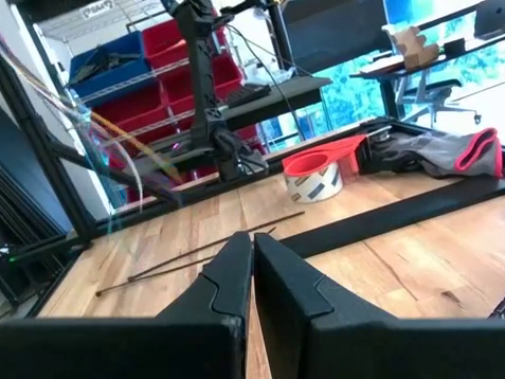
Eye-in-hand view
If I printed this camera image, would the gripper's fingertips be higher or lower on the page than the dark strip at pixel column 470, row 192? Lower
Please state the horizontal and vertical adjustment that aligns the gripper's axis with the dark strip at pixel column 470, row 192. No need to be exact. Right 30 centimeters, down 10 centimeters
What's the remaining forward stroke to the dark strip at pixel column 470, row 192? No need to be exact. 31 centimeters
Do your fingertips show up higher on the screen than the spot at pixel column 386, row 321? Yes
